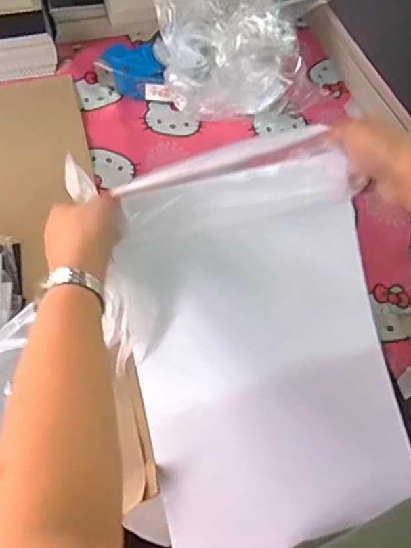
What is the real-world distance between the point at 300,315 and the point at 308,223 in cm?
9.7

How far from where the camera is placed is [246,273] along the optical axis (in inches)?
21.84

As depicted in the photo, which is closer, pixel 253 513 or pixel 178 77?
pixel 253 513

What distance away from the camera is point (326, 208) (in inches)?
21.29

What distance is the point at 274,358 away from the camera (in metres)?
0.561

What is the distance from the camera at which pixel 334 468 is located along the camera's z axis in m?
0.541

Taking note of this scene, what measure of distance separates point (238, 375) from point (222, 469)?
9.7 centimetres

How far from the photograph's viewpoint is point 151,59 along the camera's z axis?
724mm

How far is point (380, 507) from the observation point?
0.523 metres

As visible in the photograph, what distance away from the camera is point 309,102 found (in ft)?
2.536

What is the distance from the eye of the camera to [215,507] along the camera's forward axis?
52.0 centimetres

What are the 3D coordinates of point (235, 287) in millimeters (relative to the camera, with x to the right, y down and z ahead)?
(31, 14, 556)

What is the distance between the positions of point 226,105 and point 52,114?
231 mm

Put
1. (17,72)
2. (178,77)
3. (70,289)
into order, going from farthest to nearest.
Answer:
1. (17,72)
2. (178,77)
3. (70,289)

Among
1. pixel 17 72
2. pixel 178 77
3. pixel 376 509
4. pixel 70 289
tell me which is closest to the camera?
pixel 70 289

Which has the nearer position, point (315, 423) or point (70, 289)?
point (70, 289)

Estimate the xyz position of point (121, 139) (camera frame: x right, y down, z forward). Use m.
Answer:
(-0.118, -0.189, 0.731)

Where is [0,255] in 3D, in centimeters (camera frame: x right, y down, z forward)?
(-24.7, -2.3, 61.6)

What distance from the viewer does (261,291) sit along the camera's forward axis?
21.97 inches

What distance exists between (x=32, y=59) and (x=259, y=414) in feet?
1.974

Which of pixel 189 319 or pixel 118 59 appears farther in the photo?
pixel 118 59

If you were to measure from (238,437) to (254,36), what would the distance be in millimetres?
538

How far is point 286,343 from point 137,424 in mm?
180
